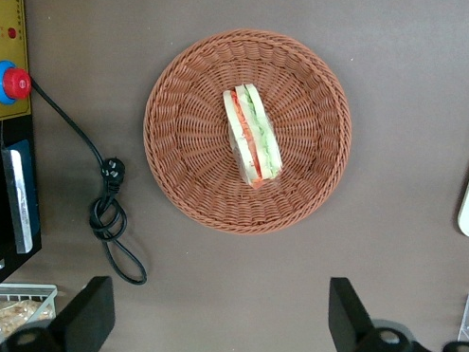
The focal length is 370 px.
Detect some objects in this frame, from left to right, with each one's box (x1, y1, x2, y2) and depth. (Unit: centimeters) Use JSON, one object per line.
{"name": "round wicker basket", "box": [144, 29, 352, 234], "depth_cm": 56.9}
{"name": "wrapped sandwich", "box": [223, 84, 282, 189], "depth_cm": 47.6}

